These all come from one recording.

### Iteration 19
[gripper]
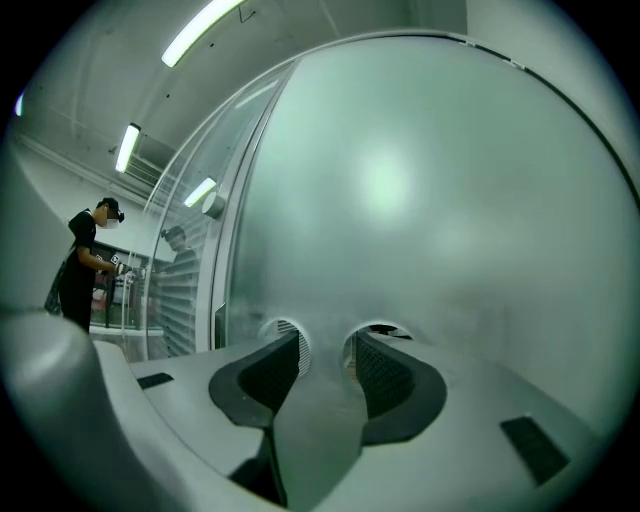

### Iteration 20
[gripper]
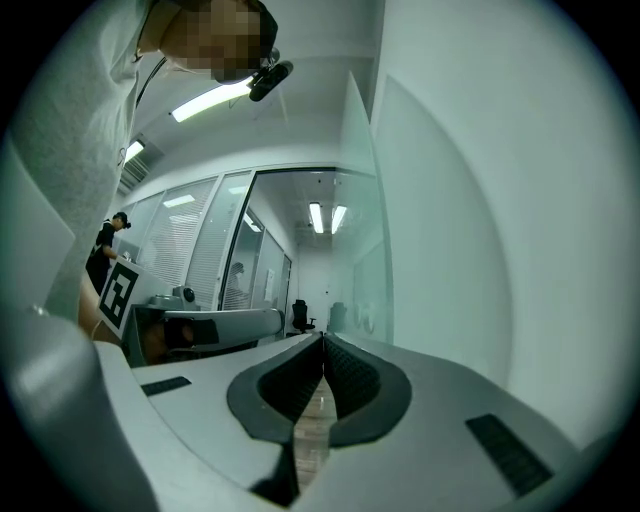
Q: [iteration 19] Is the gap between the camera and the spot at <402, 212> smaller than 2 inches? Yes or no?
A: no
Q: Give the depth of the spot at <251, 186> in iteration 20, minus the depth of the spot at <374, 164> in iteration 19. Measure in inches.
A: 47.5 inches
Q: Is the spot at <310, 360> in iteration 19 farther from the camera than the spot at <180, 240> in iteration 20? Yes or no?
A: no
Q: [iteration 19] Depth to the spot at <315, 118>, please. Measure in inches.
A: around 6.3 inches
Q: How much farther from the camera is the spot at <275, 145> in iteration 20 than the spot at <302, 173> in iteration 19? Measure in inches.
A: 51.5 inches
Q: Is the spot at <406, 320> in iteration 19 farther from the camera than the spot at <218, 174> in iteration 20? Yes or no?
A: no
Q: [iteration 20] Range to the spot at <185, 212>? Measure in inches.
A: around 51.7 inches
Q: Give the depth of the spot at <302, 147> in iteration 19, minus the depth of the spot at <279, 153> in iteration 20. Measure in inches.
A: -48.8 inches
